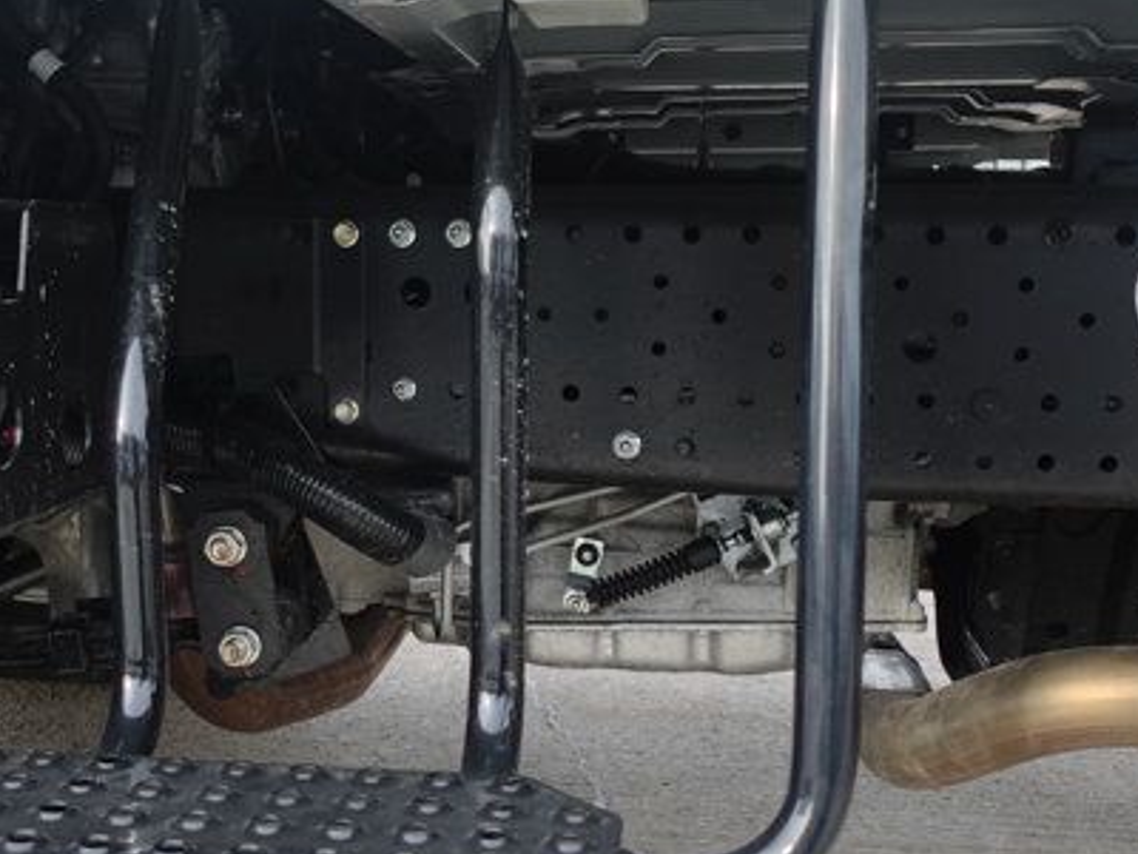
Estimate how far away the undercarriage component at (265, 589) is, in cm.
153.9
